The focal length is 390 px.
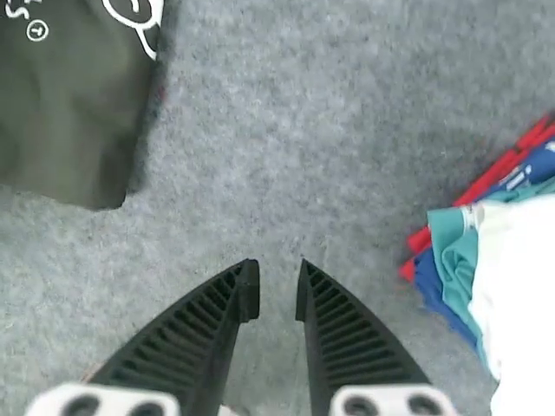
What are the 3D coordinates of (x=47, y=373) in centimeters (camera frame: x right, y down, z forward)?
(-16.2, 11.3, 26.5)

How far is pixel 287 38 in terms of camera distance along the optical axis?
23.6cm

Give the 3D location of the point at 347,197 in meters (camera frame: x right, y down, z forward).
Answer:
(0.040, -0.007, 0.258)

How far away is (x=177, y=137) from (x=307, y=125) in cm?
8.2

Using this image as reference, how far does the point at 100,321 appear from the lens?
0.859 ft

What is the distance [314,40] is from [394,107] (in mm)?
65

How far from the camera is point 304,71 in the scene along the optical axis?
0.240 meters

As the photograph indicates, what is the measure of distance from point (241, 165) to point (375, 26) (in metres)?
0.118

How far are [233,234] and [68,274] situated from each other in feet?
0.361

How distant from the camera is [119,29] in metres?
0.228

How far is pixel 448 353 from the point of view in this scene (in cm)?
28.6

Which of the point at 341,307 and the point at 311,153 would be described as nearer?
the point at 341,307

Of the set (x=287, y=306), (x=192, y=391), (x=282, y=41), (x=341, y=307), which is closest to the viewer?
(x=192, y=391)

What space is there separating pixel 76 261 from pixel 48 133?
8.2 cm

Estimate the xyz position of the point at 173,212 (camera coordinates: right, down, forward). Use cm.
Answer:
(-7.2, 0.3, 25.2)

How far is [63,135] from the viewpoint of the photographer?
238 mm

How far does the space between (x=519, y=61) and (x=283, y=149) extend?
0.160 metres

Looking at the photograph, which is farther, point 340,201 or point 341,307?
point 340,201

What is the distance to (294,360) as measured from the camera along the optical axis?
270 mm

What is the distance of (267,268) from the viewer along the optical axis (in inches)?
10.35

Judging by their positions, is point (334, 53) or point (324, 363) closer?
point (324, 363)

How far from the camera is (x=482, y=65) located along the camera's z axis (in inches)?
9.73

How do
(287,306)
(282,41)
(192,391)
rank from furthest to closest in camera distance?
(287,306) > (282,41) > (192,391)
